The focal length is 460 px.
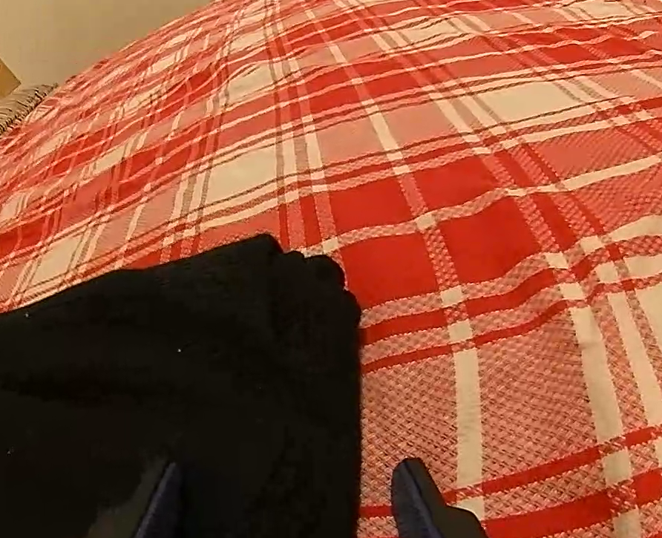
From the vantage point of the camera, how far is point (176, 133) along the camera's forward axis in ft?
1.205

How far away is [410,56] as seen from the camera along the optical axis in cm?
30.7

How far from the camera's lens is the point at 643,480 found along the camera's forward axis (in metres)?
0.072

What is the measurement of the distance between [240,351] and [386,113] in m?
0.171

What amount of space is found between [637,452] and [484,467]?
0.037 m

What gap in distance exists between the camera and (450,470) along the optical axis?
98 mm

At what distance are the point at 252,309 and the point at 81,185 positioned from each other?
0.339m

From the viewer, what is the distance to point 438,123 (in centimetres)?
22.2

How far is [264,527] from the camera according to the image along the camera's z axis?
0.095 meters

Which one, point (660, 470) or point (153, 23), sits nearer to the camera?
point (660, 470)

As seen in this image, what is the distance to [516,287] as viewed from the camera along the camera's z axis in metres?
0.128

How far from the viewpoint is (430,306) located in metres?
0.138

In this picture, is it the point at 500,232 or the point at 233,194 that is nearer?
the point at 500,232

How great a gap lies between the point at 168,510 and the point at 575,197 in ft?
0.523

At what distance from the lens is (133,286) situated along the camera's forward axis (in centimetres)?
15.3

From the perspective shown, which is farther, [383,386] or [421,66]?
[421,66]

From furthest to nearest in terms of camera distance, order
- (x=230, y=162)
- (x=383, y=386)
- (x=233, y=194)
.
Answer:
(x=230, y=162)
(x=233, y=194)
(x=383, y=386)

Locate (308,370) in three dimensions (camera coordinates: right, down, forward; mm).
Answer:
(-6, 28, 125)

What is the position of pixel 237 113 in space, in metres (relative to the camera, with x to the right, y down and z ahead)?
(-0.069, -0.123, 0.336)

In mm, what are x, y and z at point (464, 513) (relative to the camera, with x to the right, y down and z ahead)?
(28, 48, 80)

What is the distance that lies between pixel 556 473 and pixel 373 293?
0.276 ft

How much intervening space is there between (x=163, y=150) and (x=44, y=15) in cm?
206.1

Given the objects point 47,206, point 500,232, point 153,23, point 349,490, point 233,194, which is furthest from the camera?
point 153,23
